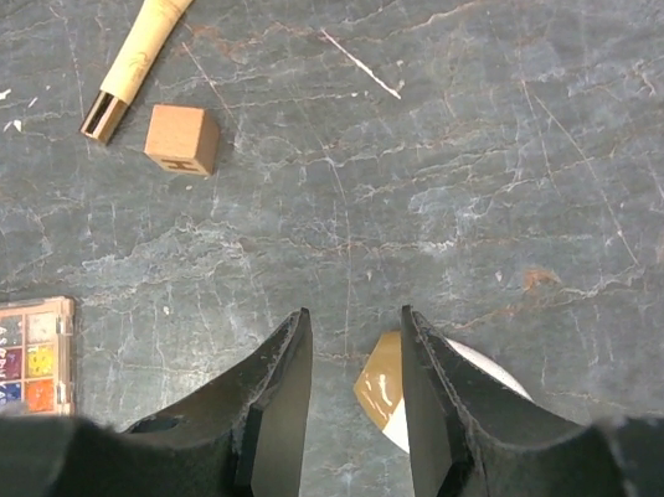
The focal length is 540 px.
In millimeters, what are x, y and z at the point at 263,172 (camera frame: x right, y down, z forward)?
(-40, -45, 325)

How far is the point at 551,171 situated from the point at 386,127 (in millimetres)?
100

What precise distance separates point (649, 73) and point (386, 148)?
6.45 inches

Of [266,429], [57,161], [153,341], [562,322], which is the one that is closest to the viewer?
[266,429]

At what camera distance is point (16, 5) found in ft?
1.214

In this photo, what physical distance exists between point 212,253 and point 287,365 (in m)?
0.224

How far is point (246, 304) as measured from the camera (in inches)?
12.18

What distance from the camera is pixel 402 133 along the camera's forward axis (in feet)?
1.052

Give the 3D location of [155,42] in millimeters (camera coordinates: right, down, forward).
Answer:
(-108, -127, 339)

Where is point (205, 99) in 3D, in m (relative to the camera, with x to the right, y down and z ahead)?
(-0.078, -0.092, 0.340)

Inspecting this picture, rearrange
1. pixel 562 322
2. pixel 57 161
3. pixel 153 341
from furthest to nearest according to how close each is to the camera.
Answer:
pixel 57 161 → pixel 153 341 → pixel 562 322

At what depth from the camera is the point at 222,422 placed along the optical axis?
75 mm

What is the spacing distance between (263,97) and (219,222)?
83 mm

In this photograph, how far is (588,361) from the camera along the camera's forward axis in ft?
0.923

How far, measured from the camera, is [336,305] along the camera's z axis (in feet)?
0.995

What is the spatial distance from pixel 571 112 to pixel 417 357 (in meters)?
0.258

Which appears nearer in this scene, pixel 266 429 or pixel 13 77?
pixel 266 429

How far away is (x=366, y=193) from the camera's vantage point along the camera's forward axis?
31.5cm

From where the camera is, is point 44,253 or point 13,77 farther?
point 13,77

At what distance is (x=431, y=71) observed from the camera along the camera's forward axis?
12.88 inches

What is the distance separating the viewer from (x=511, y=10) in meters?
0.330

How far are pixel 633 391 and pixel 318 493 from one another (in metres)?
0.177

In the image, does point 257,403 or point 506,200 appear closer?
point 257,403
